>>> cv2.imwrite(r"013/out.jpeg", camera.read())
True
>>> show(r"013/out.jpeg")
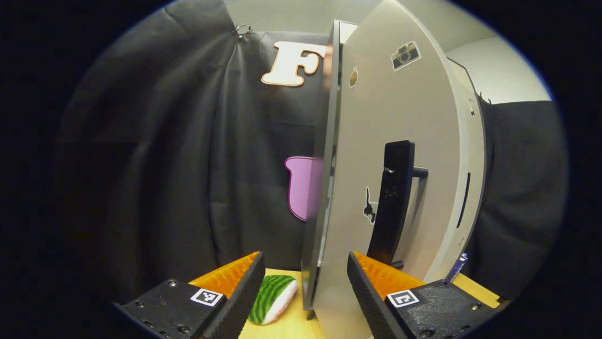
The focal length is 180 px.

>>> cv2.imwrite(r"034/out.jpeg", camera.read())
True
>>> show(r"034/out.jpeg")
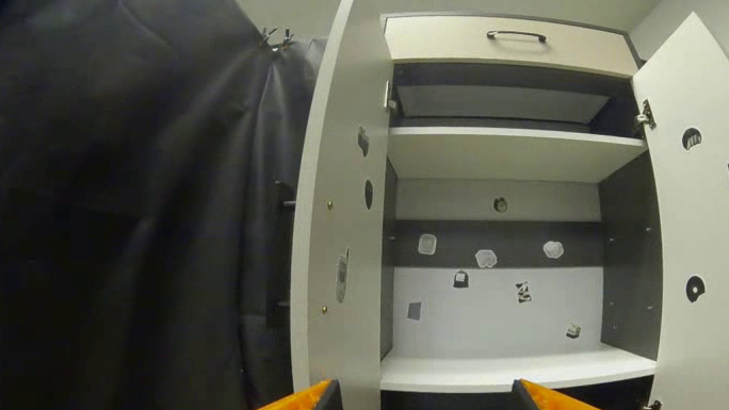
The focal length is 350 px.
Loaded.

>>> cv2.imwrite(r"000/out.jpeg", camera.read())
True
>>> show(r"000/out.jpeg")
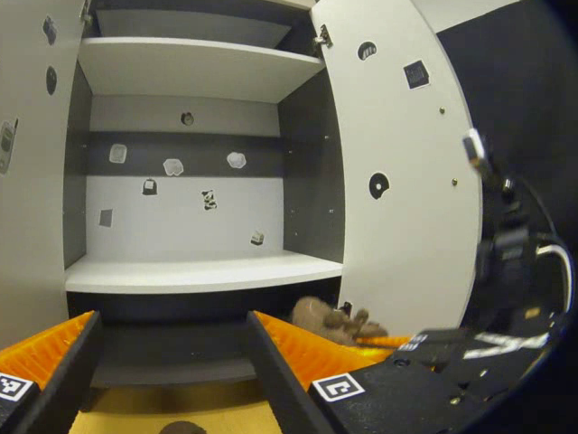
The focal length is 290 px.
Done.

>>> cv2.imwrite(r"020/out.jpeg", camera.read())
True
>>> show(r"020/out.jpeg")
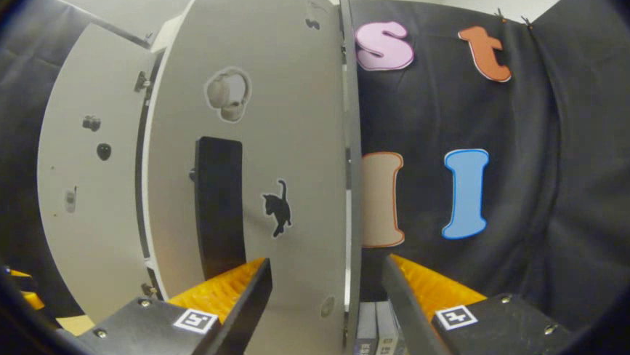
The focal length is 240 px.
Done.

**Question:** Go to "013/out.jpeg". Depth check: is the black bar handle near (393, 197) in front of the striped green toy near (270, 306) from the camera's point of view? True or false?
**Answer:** True.

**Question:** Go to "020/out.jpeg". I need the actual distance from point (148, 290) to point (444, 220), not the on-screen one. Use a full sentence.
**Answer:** As the crow flies, point (148, 290) to point (444, 220) is 34.4 inches.

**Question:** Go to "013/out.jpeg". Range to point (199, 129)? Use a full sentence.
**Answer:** Relative to the camera, point (199, 129) sits at a depth of 20.8 inches.

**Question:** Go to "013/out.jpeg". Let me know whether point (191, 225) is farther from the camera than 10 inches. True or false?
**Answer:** True.

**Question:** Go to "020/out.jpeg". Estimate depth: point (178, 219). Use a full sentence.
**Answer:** The distance between the lens and point (178, 219) is 5.3 inches.

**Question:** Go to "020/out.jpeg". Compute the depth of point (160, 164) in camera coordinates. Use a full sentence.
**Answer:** In camera coordinates, point (160, 164) has a depth of 4.8 inches.

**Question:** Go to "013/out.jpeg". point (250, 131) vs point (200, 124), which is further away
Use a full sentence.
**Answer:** Out of point (250, 131) and point (200, 124), the one further from the camera is point (250, 131).

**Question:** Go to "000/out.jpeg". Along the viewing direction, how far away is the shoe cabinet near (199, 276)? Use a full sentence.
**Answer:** The camera sees the shoe cabinet near (199, 276) at a depth of 18.1 inches.

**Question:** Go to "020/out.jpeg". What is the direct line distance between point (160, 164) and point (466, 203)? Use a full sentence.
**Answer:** Measured point to point, point (160, 164) and point (466, 203) are 30.0 inches apart.

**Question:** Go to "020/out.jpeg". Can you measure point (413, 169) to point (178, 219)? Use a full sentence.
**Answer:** Point (413, 169) and point (178, 219) are 25.3 inches apart.

